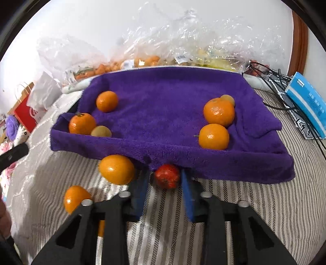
The physical width of the small red fruit at (167, 176) comes out to 2.3 cm.
Checking the purple towel at (163, 98) against the small red fruit at (167, 176), the farther from the camera turns out to be the purple towel.
